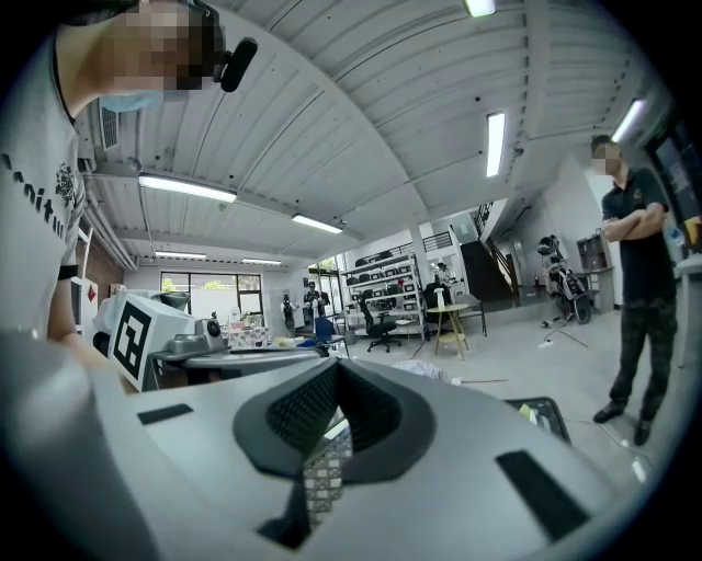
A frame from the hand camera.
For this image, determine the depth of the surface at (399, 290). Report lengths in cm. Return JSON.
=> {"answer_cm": 357}
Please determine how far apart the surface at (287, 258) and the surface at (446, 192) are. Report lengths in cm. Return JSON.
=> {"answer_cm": 426}
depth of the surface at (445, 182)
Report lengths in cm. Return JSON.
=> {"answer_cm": 242}
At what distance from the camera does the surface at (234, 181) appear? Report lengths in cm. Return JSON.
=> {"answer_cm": 182}
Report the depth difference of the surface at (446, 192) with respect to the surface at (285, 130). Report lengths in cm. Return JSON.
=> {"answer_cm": 138}
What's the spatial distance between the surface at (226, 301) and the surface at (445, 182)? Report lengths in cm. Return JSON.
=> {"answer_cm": 630}
